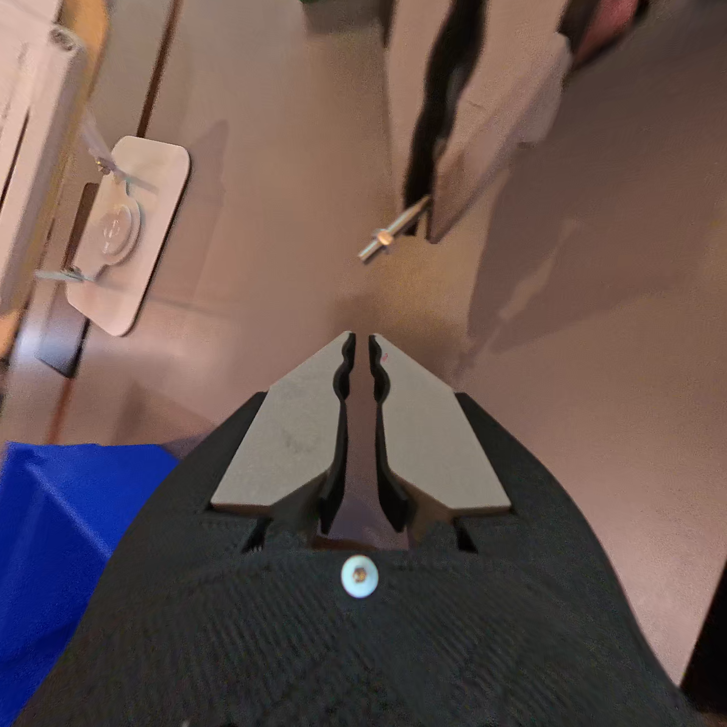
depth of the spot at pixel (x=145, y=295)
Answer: Maybe 343 millimetres.
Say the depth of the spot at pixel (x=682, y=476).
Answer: Roughly 150 millimetres from the viewpoint.
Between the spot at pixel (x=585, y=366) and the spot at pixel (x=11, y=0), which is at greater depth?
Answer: The spot at pixel (x=11, y=0) lies farther out.
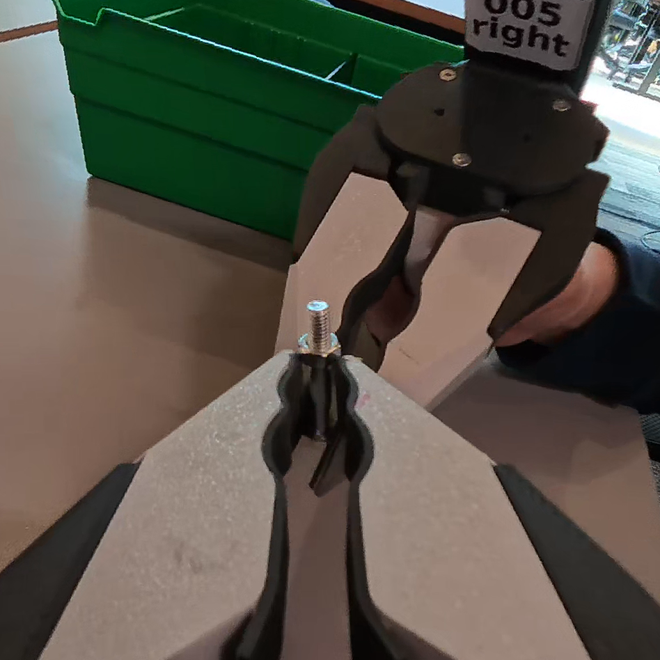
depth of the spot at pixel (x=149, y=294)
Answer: Maybe 308 millimetres.
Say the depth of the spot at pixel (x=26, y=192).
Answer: Roughly 363 millimetres from the viewpoint.
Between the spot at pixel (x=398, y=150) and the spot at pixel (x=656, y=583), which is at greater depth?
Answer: The spot at pixel (x=656, y=583) lies farther out.
